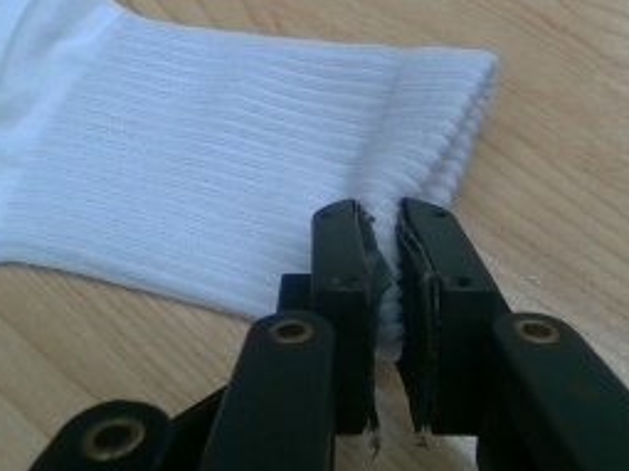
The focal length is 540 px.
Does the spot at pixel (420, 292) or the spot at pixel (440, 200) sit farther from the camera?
the spot at pixel (440, 200)
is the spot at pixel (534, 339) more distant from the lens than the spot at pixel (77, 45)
no
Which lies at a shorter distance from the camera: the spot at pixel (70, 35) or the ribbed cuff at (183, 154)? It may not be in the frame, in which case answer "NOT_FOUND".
the ribbed cuff at (183, 154)
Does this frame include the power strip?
no
